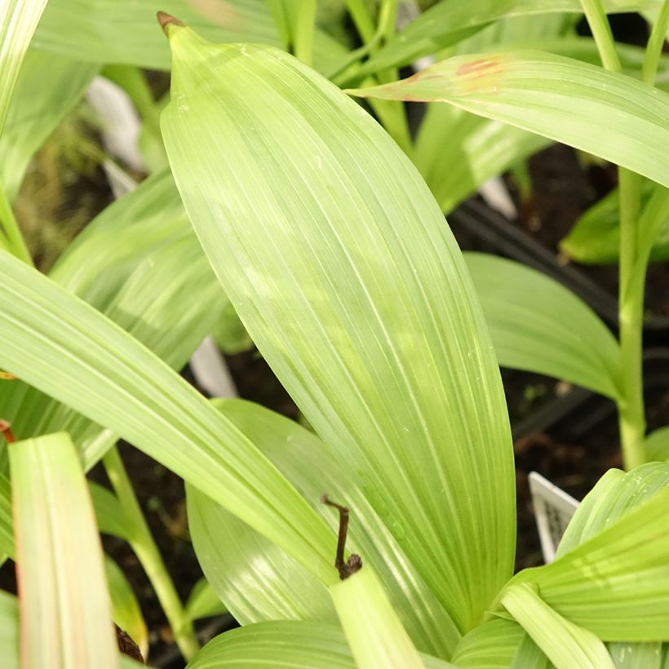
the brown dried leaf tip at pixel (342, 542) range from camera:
11.4 in.
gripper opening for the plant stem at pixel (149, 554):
0.3 in.
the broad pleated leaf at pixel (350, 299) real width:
2.2 in.
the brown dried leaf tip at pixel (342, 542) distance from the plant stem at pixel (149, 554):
7.5 in.
